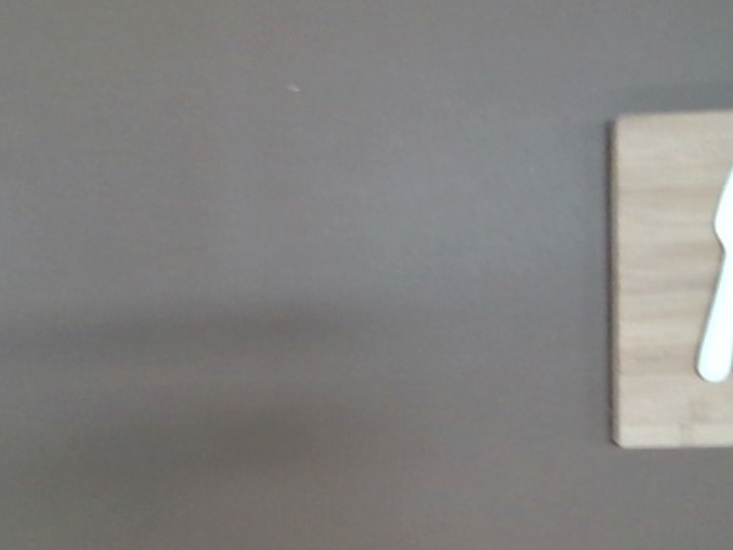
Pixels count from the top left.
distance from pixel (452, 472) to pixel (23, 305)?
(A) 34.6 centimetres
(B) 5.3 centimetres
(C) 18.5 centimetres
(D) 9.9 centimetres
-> (A) 34.6 centimetres
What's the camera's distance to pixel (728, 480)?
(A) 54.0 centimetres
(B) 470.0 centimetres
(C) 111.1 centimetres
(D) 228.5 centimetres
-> (A) 54.0 centimetres
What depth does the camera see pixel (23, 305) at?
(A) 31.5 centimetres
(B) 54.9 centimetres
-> (B) 54.9 centimetres
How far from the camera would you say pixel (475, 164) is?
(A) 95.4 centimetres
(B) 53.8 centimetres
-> (B) 53.8 centimetres
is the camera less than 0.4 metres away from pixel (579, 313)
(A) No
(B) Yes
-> (A) No
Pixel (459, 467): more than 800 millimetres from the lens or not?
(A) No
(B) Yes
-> (A) No
